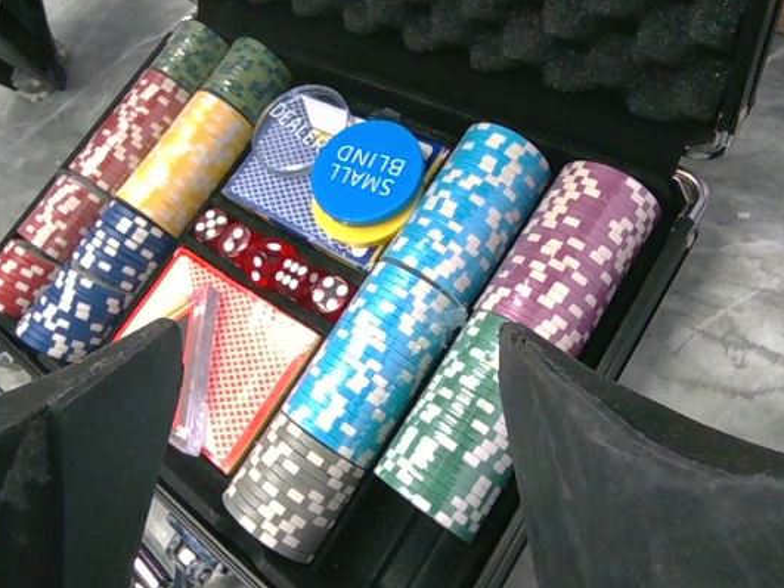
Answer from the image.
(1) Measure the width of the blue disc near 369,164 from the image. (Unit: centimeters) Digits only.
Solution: 4.9
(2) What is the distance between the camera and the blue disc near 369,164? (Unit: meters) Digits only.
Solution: 0.273
